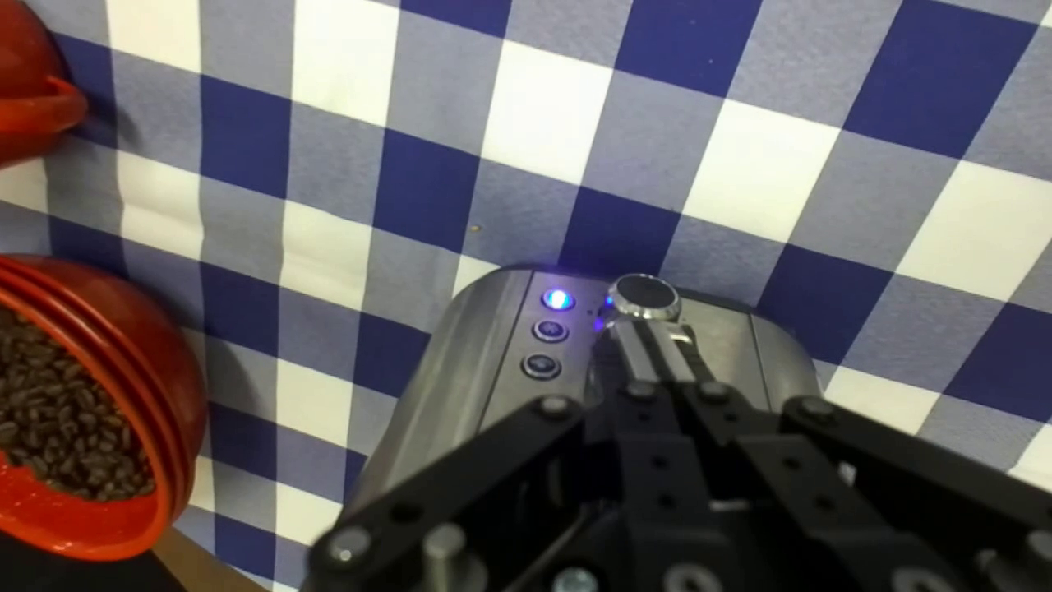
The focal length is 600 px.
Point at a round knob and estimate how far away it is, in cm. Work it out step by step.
Position in the image: (644, 298)
Opposite edges: (608, 293), (680, 299)
Apparent size = √((680 − 608)² + (299 − 293)²) = 72 px
Real size ≈ 2.4 cm
Depth = focal length × real size ÷ apparent size = 600 × 2.4 ÷ 72 = 20.0 cm
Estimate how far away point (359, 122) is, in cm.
24.2
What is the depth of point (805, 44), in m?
0.199
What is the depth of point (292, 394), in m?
0.313
